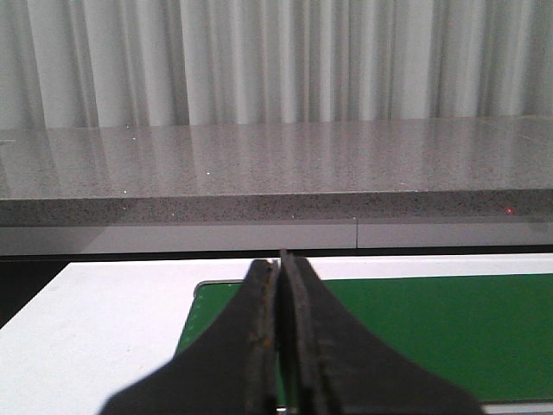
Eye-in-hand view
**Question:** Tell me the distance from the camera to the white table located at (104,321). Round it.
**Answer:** 48 centimetres.

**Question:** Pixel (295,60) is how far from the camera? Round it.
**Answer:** 112 centimetres.

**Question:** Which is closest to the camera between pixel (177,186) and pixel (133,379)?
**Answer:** Pixel (133,379).

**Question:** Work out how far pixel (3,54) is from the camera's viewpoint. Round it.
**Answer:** 114 centimetres.

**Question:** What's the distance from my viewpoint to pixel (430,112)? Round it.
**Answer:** 115 centimetres.

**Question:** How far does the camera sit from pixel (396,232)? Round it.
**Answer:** 60 centimetres.

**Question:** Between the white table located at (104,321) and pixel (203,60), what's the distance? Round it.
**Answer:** 82 centimetres.

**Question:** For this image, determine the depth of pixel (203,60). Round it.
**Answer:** 114 centimetres.

